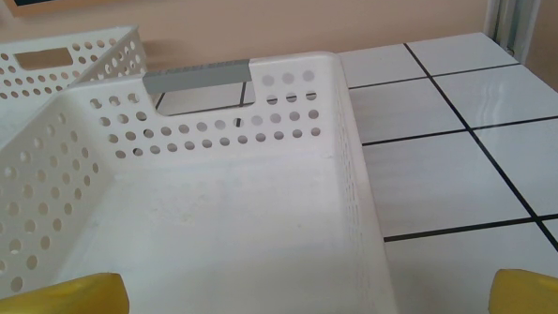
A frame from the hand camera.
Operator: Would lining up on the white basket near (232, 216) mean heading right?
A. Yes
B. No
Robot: B.
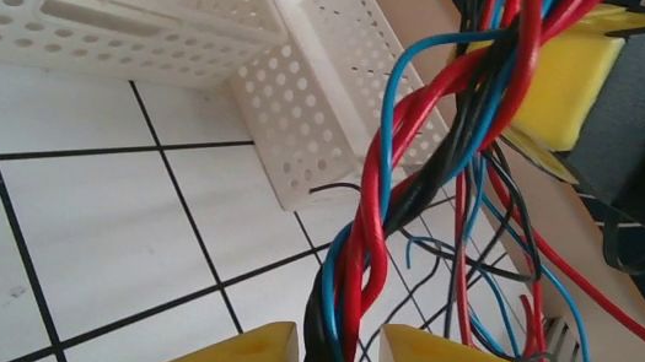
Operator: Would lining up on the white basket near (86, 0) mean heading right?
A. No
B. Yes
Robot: A.
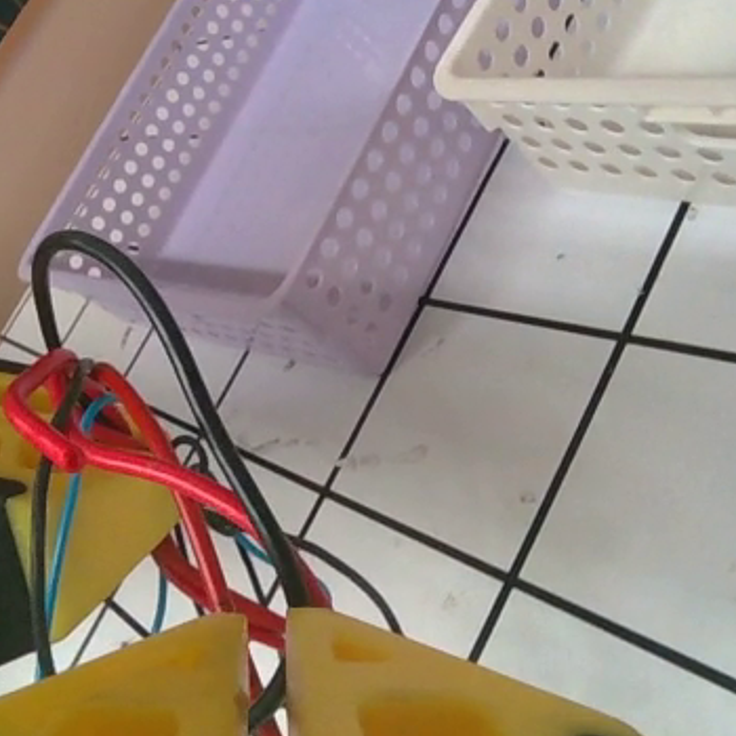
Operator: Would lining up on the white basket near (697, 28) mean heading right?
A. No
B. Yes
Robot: B.
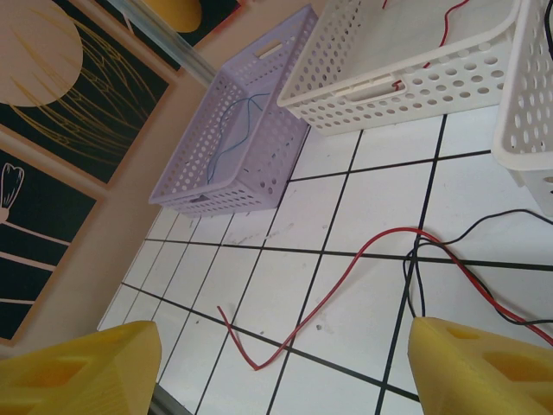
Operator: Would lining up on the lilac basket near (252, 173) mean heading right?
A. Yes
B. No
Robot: B.
